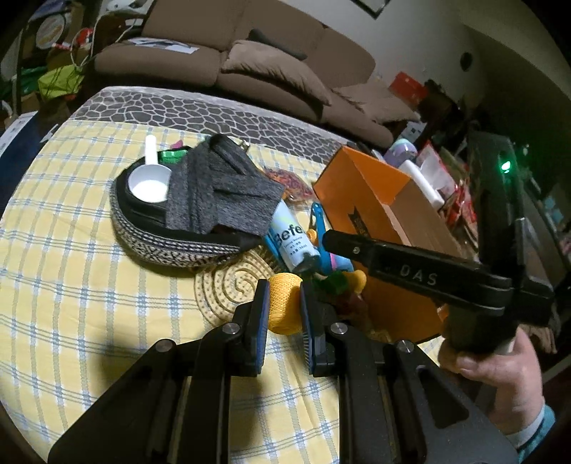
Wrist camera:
Please tell me the depth of the yellow hair roller at (284, 303) as seen from the camera. In mm, please. -> 116 millimetres or so.
I want the one farther from the camera, the white scoop at (150, 178) or the orange box at (360, 189). -> That would be the orange box.
Judging from the image, how far is the spiral mat at (228, 282) from the orange box at (360, 189)? In mm, please. -> Best guess: 205 millimetres.
the depth at the spot at pixel (404, 187)? In mm, please. -> Close to 452 millimetres.
the depth at the spiral mat at (228, 282)? In mm, please. -> About 193 millimetres from the camera.
Tell me if the woven basket at (168, 243) is nearer to the camera than 70 millimetres. (Y/N) -> N
